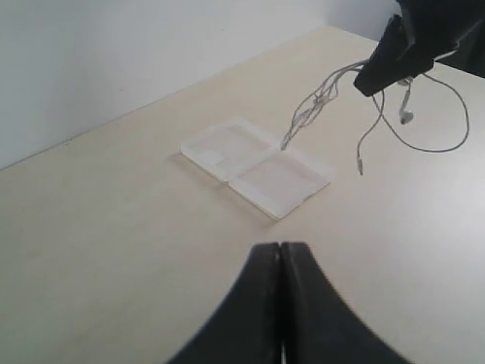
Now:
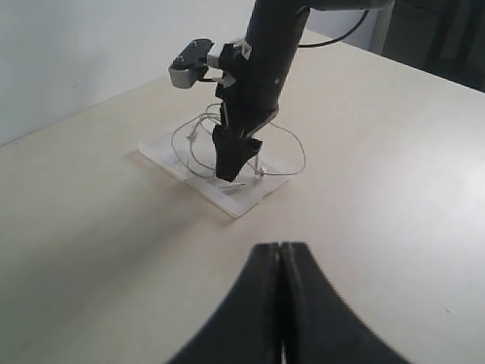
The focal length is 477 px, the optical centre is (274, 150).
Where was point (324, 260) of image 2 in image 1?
[365, 265]
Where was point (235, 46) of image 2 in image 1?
moved
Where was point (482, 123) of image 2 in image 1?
out of view
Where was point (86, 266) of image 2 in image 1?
[132, 264]
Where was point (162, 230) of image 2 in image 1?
[205, 230]
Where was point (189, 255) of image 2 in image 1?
[230, 256]
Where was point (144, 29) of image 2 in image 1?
[187, 33]
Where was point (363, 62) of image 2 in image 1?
hidden
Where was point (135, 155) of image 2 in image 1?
[178, 156]
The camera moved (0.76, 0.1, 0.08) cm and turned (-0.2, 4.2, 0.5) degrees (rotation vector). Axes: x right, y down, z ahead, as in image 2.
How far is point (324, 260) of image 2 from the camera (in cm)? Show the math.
Same point in image 1: (365, 265)
Lens distortion: small
Corrected for the turn = (365, 265) rotated by (0.2, -4.2, -0.5) degrees = (330, 261)
Disparity in x = 330 - 324 = 6 px, too small to triangulate
Estimated depth ≈ 52.5 cm
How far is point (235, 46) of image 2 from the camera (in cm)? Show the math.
Same point in image 1: it moved, so can't triangulate
Estimated depth ≈ 51.7 cm
